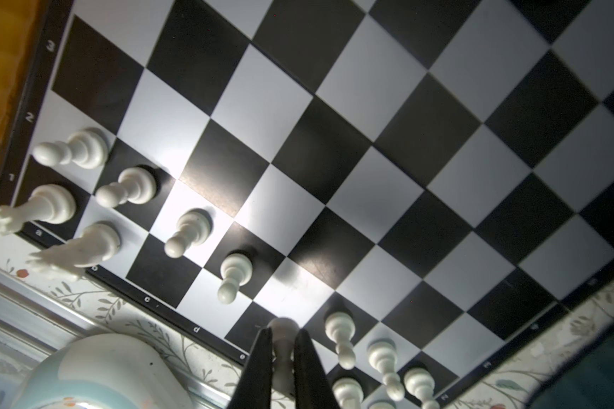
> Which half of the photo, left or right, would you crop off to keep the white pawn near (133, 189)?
right
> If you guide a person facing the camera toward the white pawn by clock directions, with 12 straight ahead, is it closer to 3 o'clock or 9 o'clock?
3 o'clock
